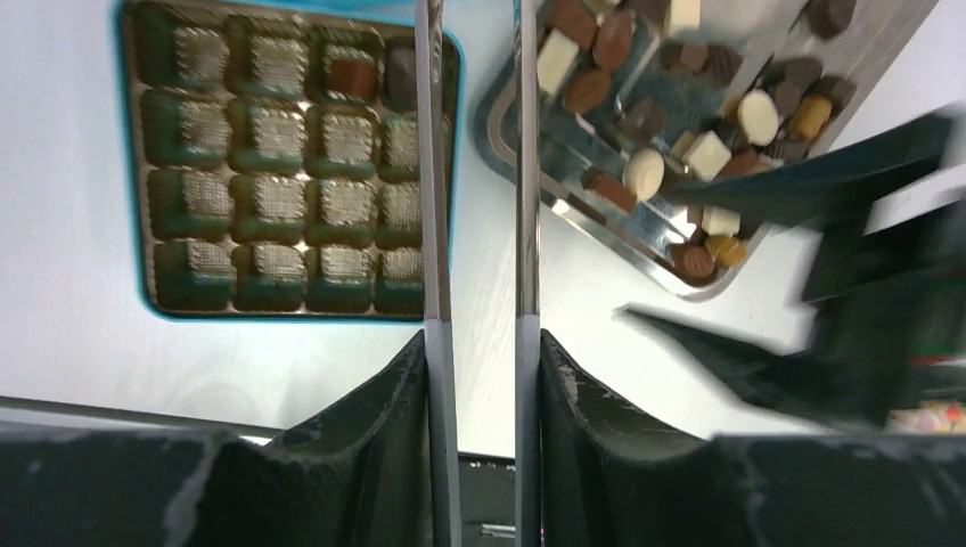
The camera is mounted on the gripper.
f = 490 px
Sliding the camera sideways to centre the tray at (x=276, y=162), which way should it move, left or right?
=> left
Someone sharing the camera's viewpoint is told to glance toward the tray at (x=276, y=162). With 12 o'clock straight ahead, should they glance nearer 3 o'clock or 9 o'clock?
=> 9 o'clock
